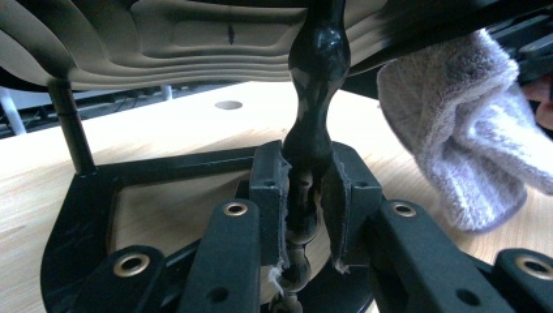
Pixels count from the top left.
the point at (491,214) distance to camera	0.209 m
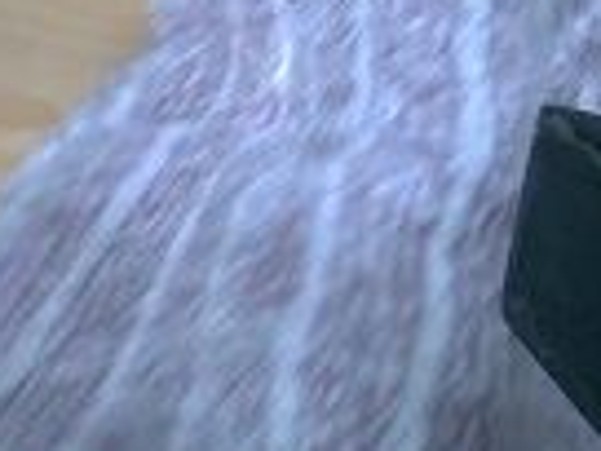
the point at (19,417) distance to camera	0.119 m
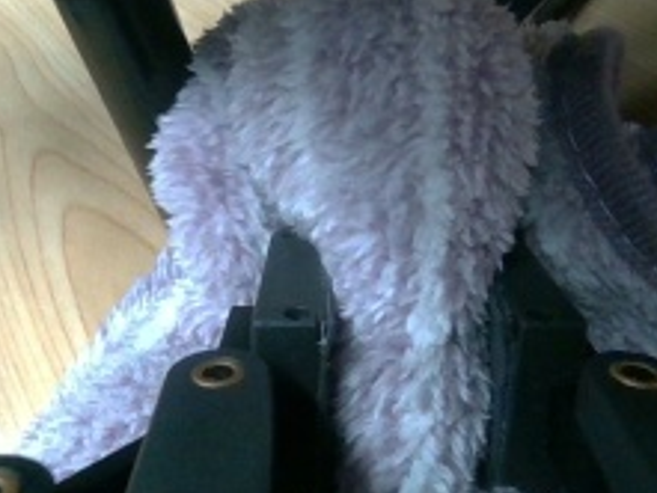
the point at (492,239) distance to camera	0.086 m
